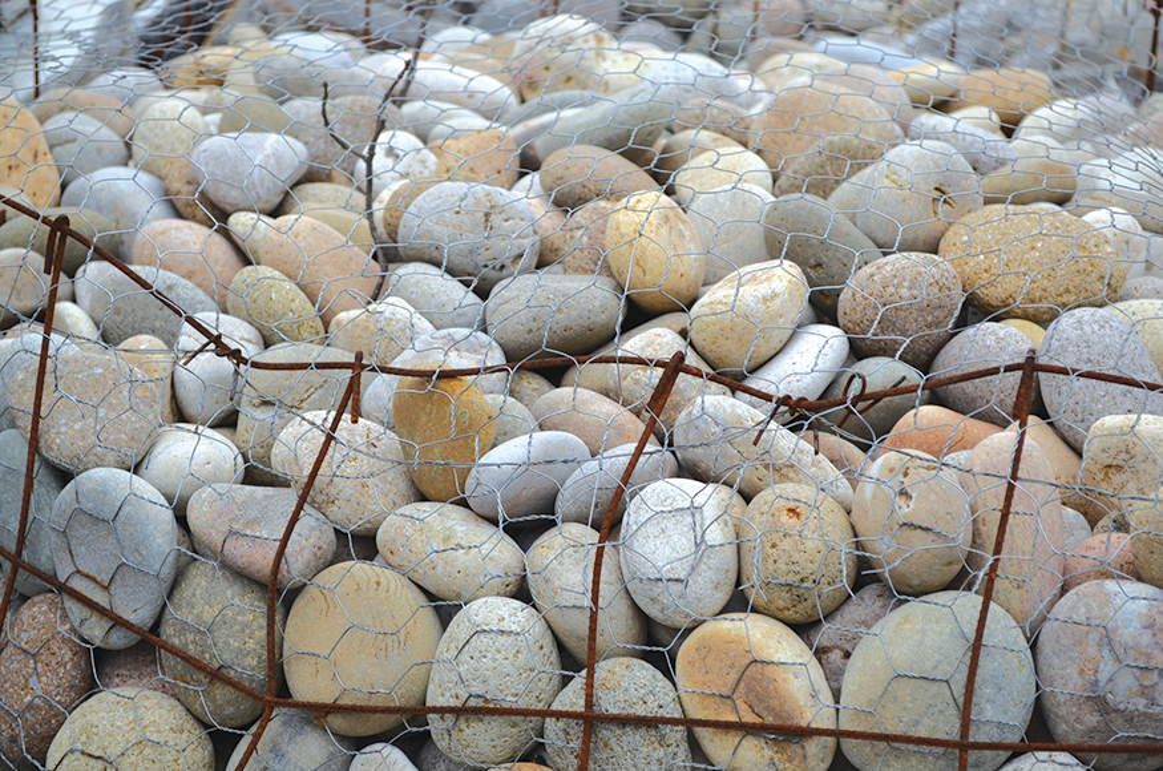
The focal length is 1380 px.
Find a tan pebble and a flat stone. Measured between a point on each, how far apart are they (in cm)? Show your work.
Tan pebble: at (358, 641), depth ≈ 83.3 cm
Flat stone: at (218, 641), depth ≈ 84.6 cm
Difference in the image plane ≈ 8.7 cm
Depth difference = 84.6 − 83.3 = 1.3 cm
Distance = √(difference in the image plane² + depth difference²) = √(8.7² + 1.3²) = 8.8 cm
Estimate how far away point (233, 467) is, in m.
0.915
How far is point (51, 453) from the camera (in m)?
0.905
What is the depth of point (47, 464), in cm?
91.3
